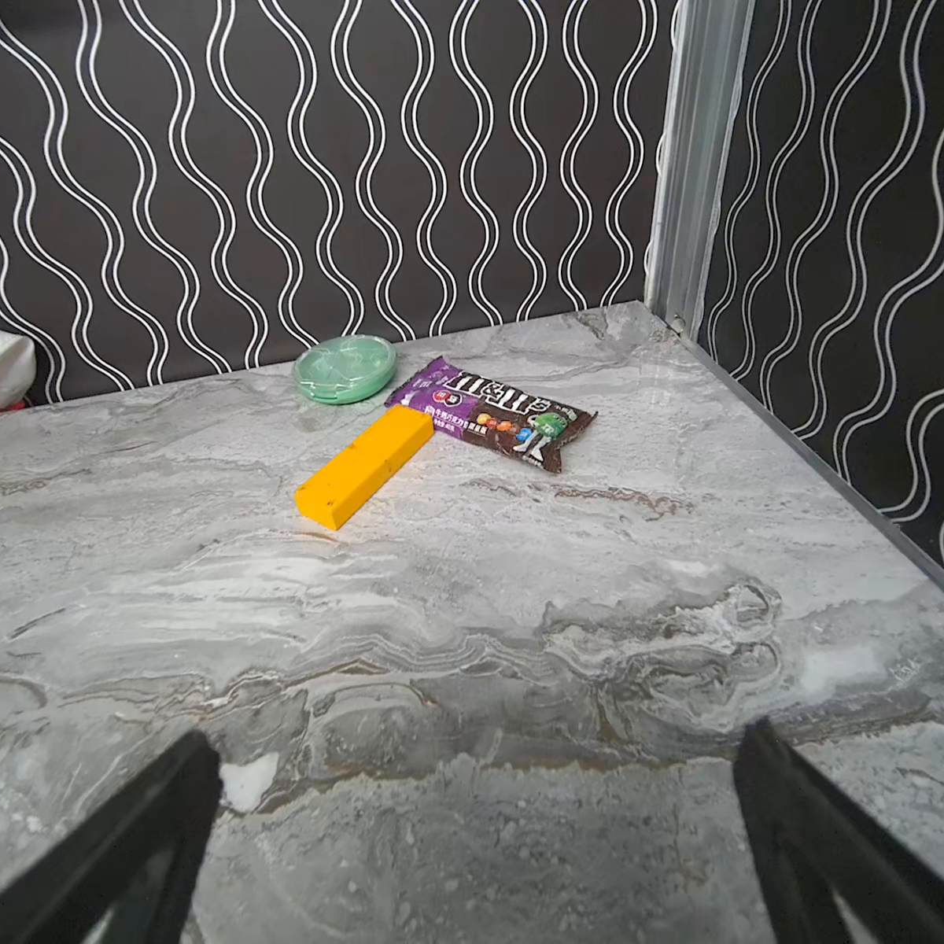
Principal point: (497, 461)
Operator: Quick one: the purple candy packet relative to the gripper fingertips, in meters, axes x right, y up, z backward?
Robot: [0.006, 0.077, -0.233]
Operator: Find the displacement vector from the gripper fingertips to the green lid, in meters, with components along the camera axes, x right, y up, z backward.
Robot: [-0.094, 0.110, -0.284]
